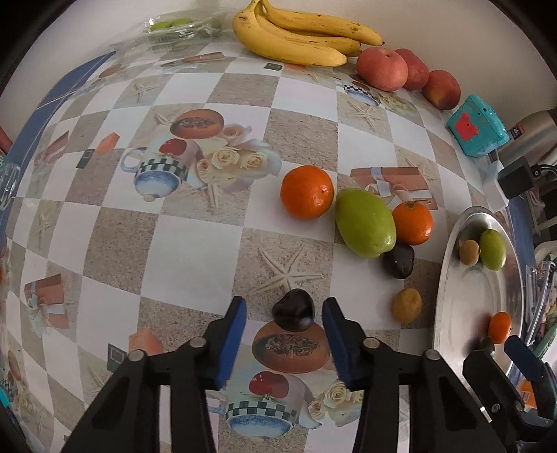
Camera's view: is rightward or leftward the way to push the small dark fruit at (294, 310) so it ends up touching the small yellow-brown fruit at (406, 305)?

Rightward.

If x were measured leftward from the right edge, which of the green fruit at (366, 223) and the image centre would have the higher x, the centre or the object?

The centre.

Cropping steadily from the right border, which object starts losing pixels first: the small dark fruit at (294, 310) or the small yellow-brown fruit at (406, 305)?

The small yellow-brown fruit.

